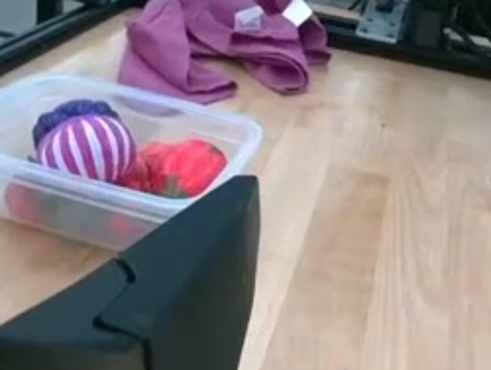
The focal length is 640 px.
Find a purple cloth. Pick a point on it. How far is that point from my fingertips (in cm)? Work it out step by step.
Where the fingertips would meet: pixel (392, 210), depth ~ 11.0 cm
Purple cloth: pixel (181, 32), depth ~ 67.1 cm
Forward = object depth - fingertip depth = 67.1 - 11.0 = 56.1 cm
Right of the fingertips ~ -17.0 cm
Down from the fingertips ~ -8.9 cm
Straight-line distance = sqrt(forward**2 + right**2 + down**2) = sqrt(56.1**2 + (-17.0)**2 + (-8.9)**2) = 59.3 cm
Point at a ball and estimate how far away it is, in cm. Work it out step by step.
Pixel: (85, 148)
Opposite edges: (44, 136), (136, 155)
Span in pixels = sqrt((136 - 44)**2 + (155 - 136)**2) = 94 px
True span ~ 5.2 cm
Distance from the camera = focal length * true span / span in pixels = 640 * 5.2 / 94 = 35.4 cm
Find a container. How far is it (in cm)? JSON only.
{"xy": [103, 213], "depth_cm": 34.5}
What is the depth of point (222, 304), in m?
0.081
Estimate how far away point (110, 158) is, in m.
0.363
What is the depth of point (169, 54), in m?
0.602
